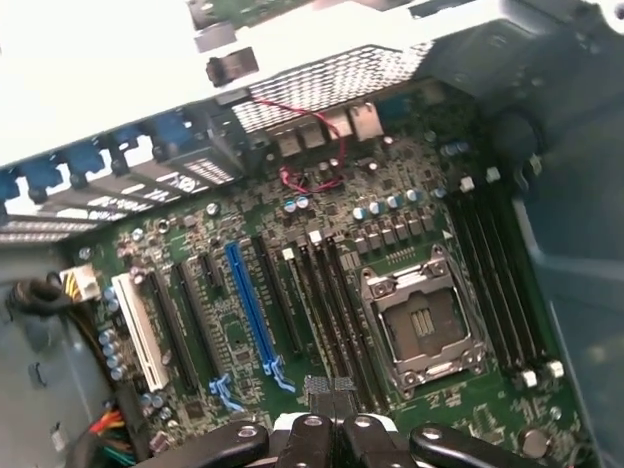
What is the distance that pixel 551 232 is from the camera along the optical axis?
0.874 feet

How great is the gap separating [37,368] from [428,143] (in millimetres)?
299

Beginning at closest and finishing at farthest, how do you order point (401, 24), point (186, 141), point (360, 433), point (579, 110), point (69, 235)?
1. point (360, 433)
2. point (401, 24)
3. point (186, 141)
4. point (579, 110)
5. point (69, 235)

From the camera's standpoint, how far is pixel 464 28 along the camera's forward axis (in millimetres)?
160

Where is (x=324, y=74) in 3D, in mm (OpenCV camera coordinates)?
(6, -81, 200)

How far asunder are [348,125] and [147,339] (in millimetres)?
206

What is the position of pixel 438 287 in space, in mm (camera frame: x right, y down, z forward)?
(92, 39, 286)

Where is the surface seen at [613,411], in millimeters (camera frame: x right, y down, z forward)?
(200, 118, 258)

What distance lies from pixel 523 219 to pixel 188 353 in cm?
26.9

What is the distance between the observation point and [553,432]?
296 mm

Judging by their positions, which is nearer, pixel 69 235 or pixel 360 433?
pixel 360 433

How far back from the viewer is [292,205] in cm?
28.4

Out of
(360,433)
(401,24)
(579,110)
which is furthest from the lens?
(579,110)

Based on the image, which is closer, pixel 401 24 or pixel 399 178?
pixel 401 24

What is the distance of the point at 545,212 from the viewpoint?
0.266m

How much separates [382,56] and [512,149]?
128 mm

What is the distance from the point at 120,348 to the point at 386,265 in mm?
208

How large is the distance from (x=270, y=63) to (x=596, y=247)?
0.212 m

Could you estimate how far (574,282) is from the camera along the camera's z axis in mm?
254

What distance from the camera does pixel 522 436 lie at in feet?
0.959

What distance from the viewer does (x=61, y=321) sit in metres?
0.267

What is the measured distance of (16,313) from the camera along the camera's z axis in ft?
0.762
